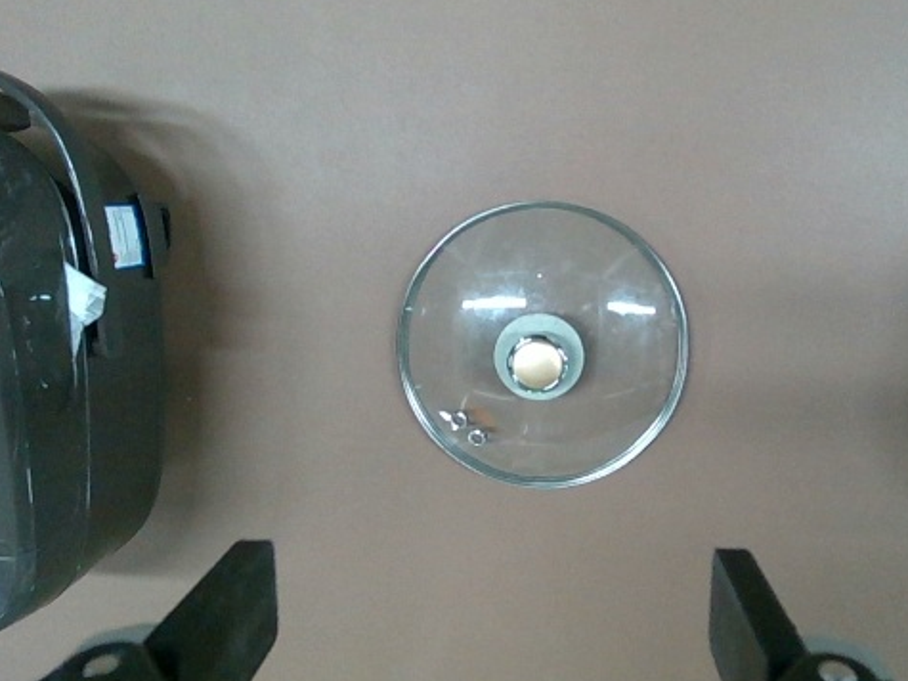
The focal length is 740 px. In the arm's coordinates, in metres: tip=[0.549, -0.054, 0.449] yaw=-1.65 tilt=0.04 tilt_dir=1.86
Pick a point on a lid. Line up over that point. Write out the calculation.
Lid: pixel (541, 320)
Spot straight below the gripper: (550, 334)
Error right in the image ≈ -0.008 m
Error up in the image ≈ 0.009 m
Image right, in the arm's axes = (cos(yaw), sin(yaw)) = (cos(-1.65), sin(-1.65)) = (-0.079, -0.997)
Image up, in the arm's axes = (-sin(yaw), cos(yaw)) = (0.997, -0.079)
Move = error right * image right + error up * image up = -0.008 * (-0.079, -0.997) + 0.009 * (0.997, -0.079) = (0.010, 0.007) m
Target = tip + move = (0.549, -0.054) + (0.010, 0.007) = (0.559, -0.047) m
Distance to move = sqrt(0.010^2 + 0.007^2) = 0.012 m
Lined up already (within 0.02 m)? 0.012 < 0.02, so yes
